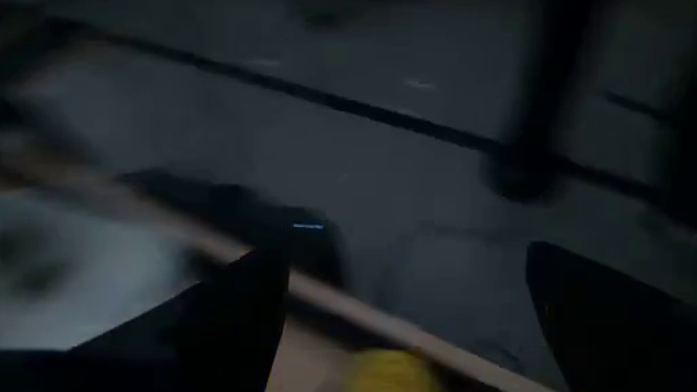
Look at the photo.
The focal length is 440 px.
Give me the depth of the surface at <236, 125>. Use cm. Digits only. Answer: 174.4
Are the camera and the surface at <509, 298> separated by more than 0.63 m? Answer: yes
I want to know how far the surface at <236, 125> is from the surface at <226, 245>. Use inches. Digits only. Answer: 54.9
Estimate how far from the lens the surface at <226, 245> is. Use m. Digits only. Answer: 0.428
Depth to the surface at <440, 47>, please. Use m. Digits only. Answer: 1.891
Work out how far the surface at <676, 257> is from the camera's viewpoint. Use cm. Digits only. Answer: 121.4
